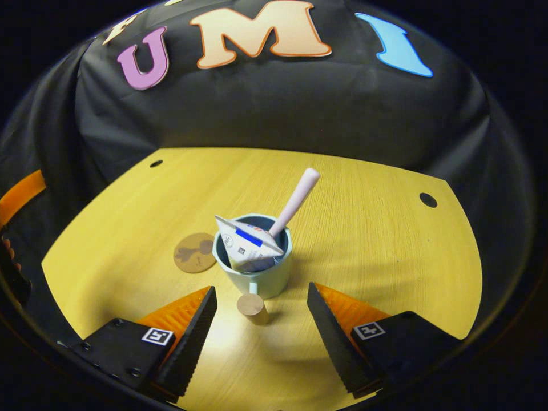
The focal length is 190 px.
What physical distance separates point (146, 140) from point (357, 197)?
2.624ft

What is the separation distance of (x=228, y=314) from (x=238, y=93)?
568 millimetres

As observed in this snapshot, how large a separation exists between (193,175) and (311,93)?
1.325 feet

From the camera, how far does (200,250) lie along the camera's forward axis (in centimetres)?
26.8

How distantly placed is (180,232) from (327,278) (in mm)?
263

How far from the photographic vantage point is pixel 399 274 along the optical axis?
0.20m

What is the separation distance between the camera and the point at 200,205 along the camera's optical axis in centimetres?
36.0

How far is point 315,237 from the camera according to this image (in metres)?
0.28

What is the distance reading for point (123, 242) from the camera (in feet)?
0.92

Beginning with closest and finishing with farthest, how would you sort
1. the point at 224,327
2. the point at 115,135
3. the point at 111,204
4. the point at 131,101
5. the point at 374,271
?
the point at 224,327 → the point at 374,271 → the point at 111,204 → the point at 131,101 → the point at 115,135

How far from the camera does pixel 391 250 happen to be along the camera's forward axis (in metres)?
0.24

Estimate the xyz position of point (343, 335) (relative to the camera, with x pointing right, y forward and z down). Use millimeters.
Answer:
(37, 66, 74)

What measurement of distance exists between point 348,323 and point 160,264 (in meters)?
0.29

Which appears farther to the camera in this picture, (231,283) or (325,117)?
(325,117)

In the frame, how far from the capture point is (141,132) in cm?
55.9

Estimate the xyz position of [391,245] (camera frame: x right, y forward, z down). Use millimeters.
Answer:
(190, 245, 71)

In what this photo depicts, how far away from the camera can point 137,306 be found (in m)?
0.18

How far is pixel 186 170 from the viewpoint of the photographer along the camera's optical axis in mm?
486

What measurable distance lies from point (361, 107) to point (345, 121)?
69mm

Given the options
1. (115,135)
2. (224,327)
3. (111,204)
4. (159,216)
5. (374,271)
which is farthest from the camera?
(115,135)

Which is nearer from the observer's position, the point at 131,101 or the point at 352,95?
the point at 352,95

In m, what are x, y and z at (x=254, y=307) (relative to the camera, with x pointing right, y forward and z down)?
(-0.013, 0.115, 0.085)

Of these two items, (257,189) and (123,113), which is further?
(123,113)
